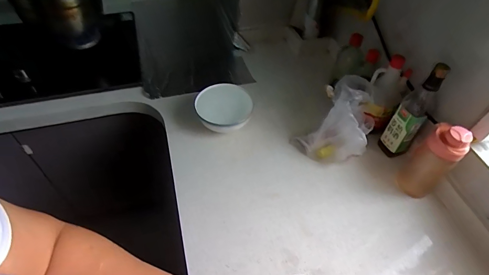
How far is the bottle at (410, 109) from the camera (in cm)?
77.3
